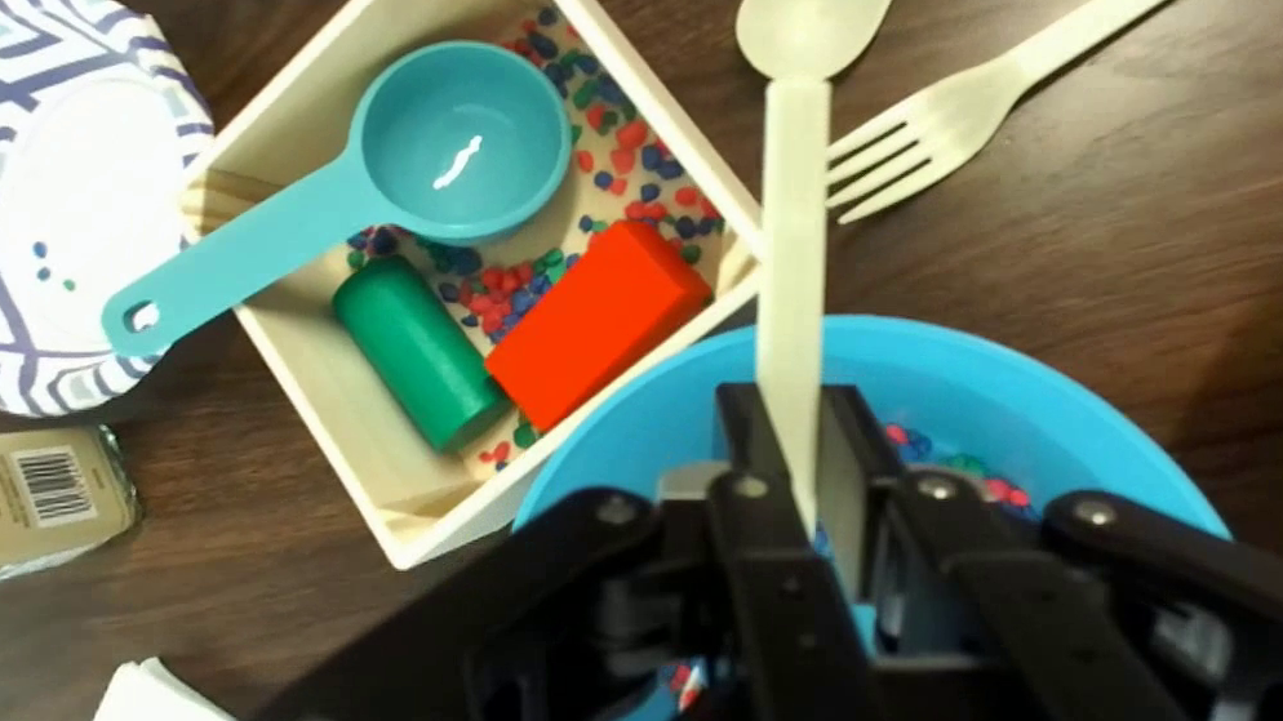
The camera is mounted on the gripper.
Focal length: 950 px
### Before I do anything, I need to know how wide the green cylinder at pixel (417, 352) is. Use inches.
Around 1.1in, I'd say.

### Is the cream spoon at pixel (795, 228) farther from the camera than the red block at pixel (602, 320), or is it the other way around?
The red block lies farther out.

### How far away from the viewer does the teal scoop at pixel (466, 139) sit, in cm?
Close to 28.2cm.

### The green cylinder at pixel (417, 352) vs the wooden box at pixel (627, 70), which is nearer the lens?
The wooden box is nearer the lens.

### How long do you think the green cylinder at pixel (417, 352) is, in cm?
I make the green cylinder at pixel (417, 352) about 6.4cm.

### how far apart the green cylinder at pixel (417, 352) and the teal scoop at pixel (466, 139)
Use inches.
They're about 2.6in apart.

